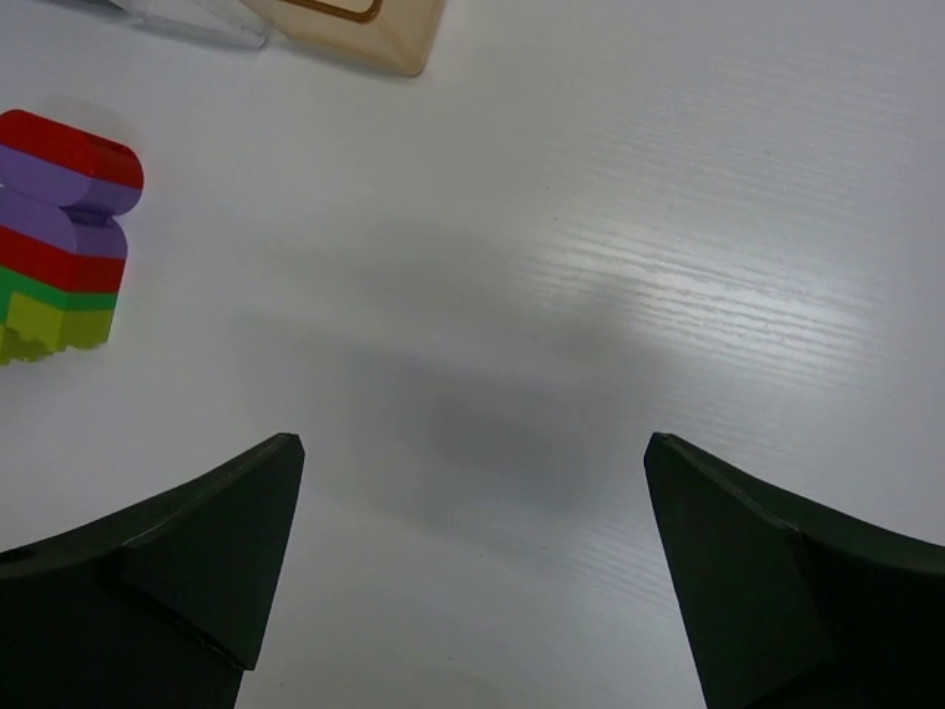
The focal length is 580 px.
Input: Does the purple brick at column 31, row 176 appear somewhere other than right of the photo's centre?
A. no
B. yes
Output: B.
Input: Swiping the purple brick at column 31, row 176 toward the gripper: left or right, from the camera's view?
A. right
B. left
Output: A.
